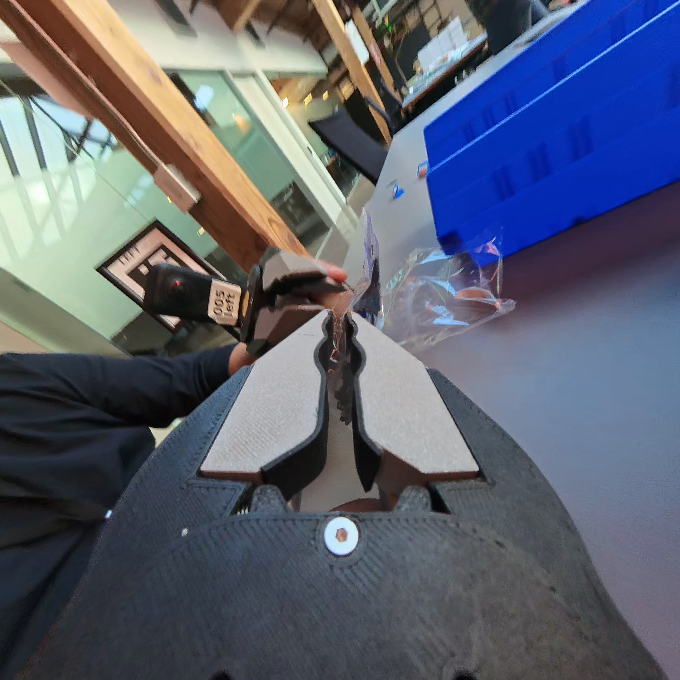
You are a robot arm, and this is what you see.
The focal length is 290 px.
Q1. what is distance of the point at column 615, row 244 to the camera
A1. 19.4 cm.

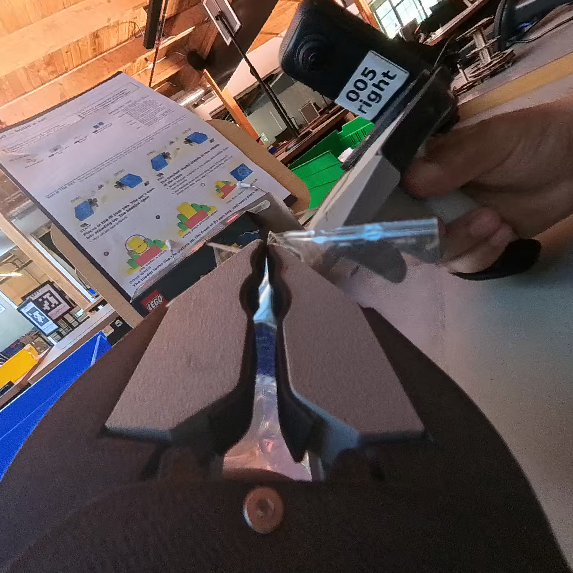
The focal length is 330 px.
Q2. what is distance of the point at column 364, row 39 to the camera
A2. 19.7 cm.

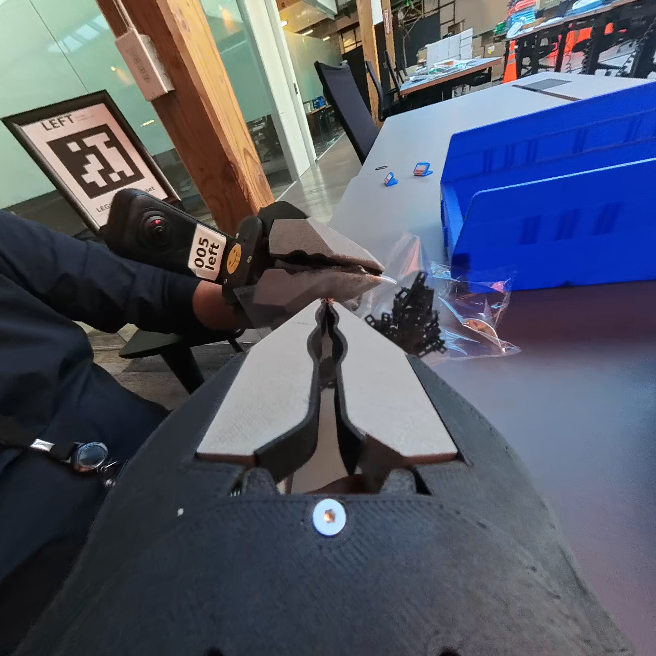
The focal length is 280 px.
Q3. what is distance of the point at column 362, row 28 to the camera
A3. 380.6 cm.

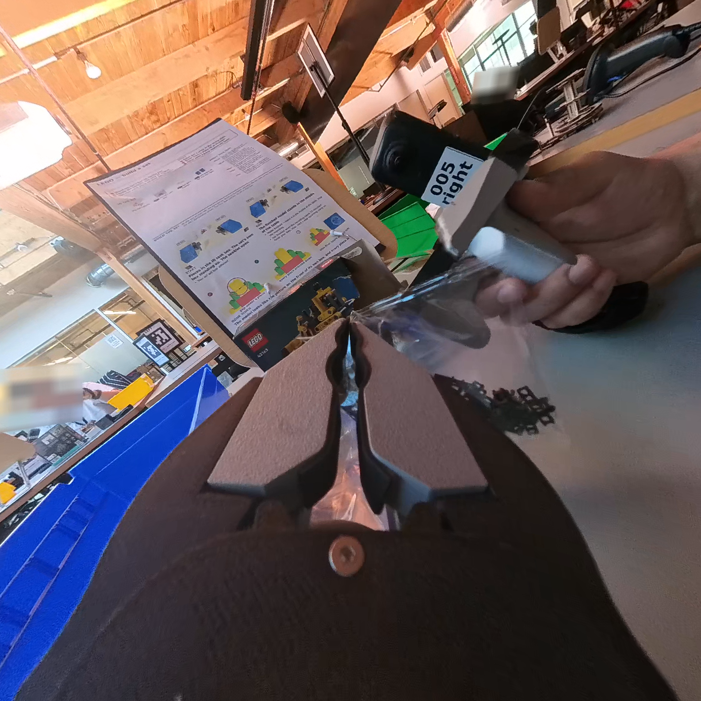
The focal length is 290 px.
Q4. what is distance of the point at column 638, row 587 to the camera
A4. 10.1 cm.

